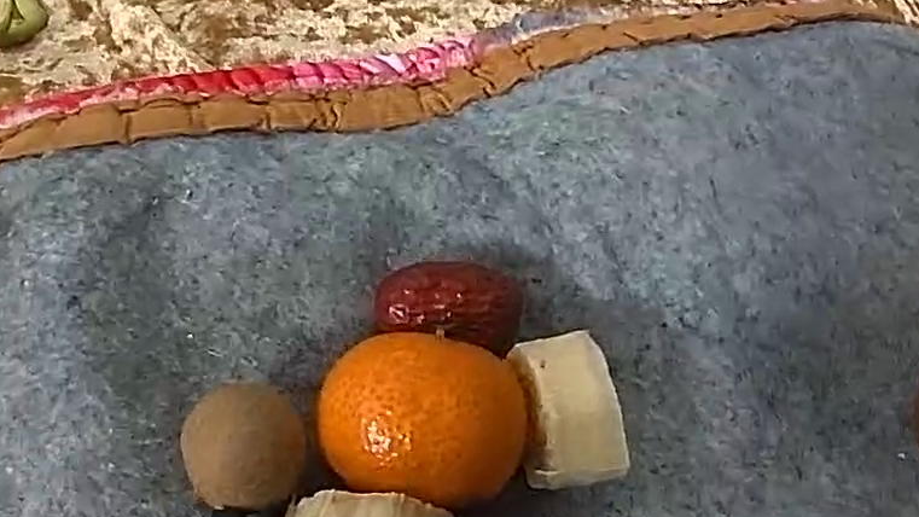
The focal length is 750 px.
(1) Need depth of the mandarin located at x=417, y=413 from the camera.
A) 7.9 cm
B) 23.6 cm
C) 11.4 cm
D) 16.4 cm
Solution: C
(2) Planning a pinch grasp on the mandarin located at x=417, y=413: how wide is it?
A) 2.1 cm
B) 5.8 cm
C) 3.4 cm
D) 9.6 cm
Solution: C
